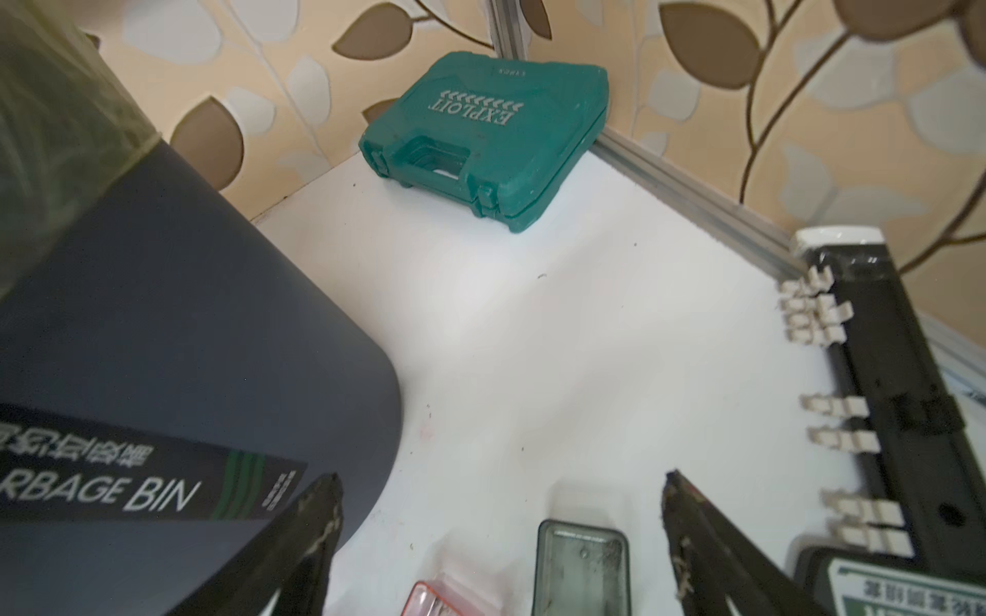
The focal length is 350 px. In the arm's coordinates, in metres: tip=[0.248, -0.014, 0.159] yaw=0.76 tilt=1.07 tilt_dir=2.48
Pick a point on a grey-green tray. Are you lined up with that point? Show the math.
Grey-green tray: pixel (582, 565)
Going straight down, the gripper lands at: (565, 526)
Gap right in the picture ≈ 0.008 m
Gap up in the picture ≈ -0.017 m
Picture right, in the arm's axes = (cos(yaw), sin(yaw)) = (cos(0.76), sin(0.76)) = (0.725, 0.689)
Picture up, in the arm's axes = (-sin(yaw), cos(yaw)) = (-0.689, 0.725)
Move = gap right × picture right + gap up × picture up = 0.008 × (0.725, 0.689) + (-0.017) × (-0.689, 0.725) = (0.018, -0.007) m
Goal = tip + move = (0.248, -0.014) + (0.018, -0.007) = (0.266, -0.021) m
Length of the move = √(0.018² + (-0.007)²) = 0.019 m
Lined up (within 0.02 m)? 0.019 < 0.02, so yes
